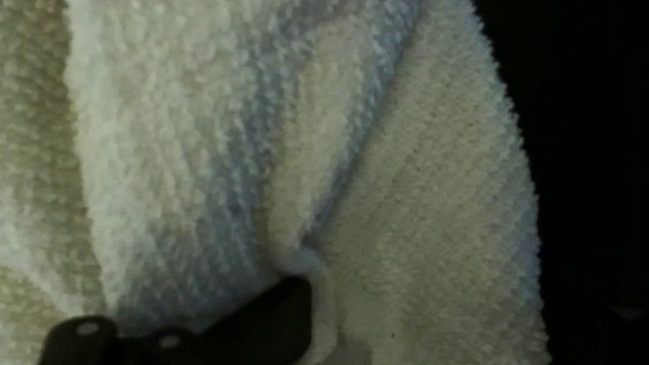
Kindly provide the distance between the spot at <65, 103> and the spot at <276, 65>. [cm] Just the number.
5.2
How far away does the spot at <65, 103> sit from the point where this was shot (cm)? Just the number.
12.2
What distance separates the spot at <256, 24> from the camera (cm)? Just the number.
11.8
Work out how far the spot at <286, 315> is from the camera's viewpoint. [cm] Just the number.
12.1
Give me the range from the camera to the spot at <276, 65>. [cm] Just the number.
12.2
